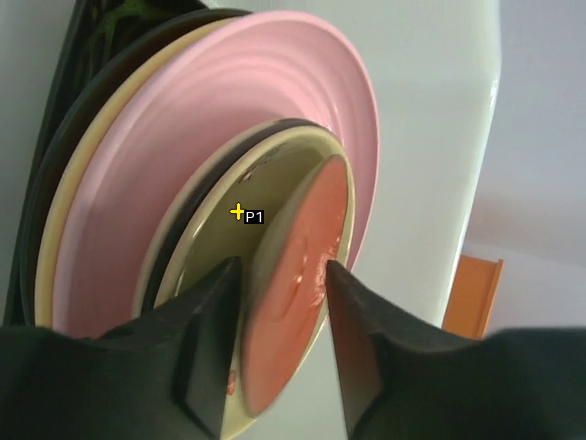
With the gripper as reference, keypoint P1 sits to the left.
